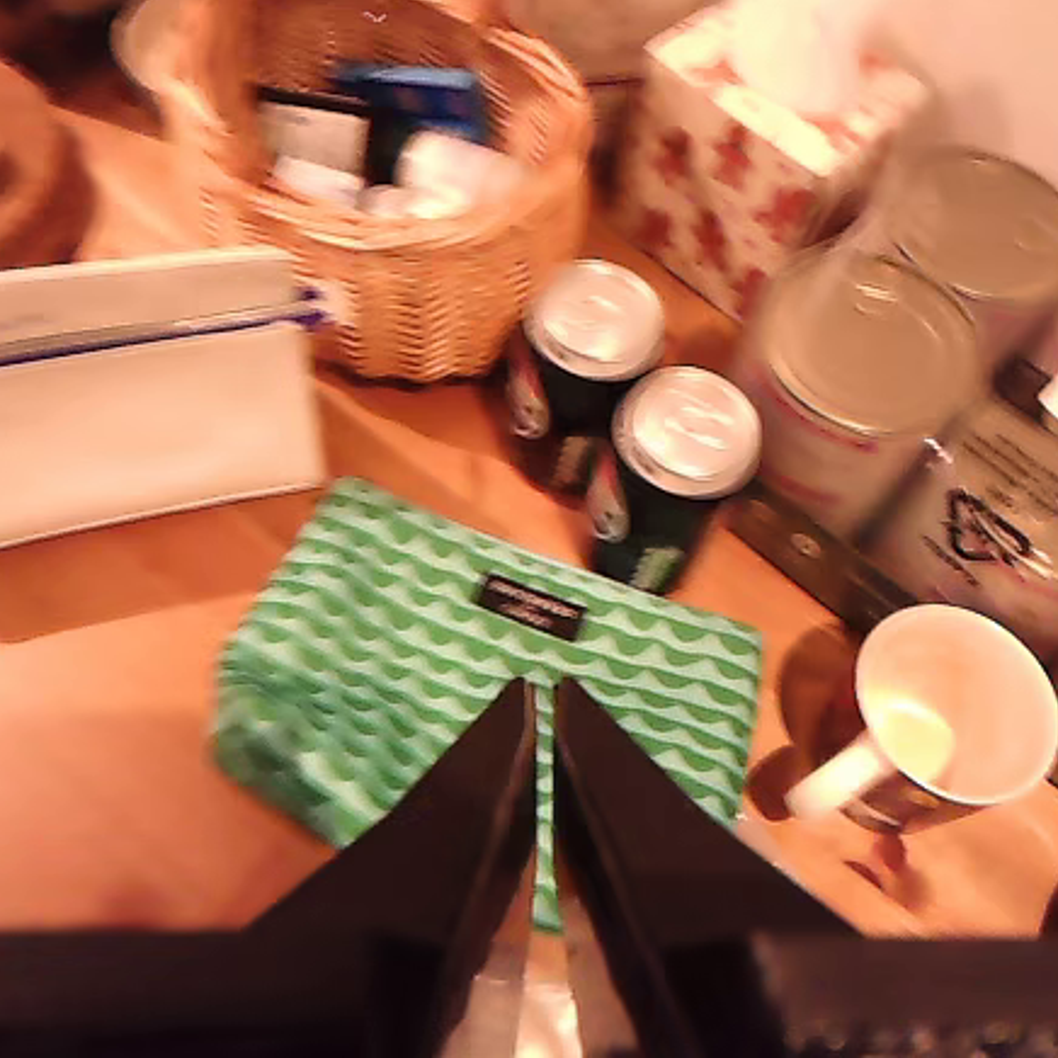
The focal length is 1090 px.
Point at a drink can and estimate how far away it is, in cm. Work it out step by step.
Location: (680, 457)
Edges: (612, 441), (711, 510)
Span in the image = √((711 - 612)² + (510 - 441)²) = 121 px
Physical span ≈ 5.0 cm
Distance = focal length · physical span / span in the image = 1090 · 5.0 / 121 = 45.0 cm
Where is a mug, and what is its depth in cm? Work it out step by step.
Location: (959, 707)
Edges: (894, 831), (997, 625)
Span in the image = √((997 - 894)² + (831 - 625)²) = 230 px
Physical span ≈ 9.7 cm
Distance = focal length · physical span / span in the image = 1090 · 9.7 / 230 = 46.0 cm
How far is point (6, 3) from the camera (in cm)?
64.8
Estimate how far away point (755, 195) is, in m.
0.561
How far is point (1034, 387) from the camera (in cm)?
47.6
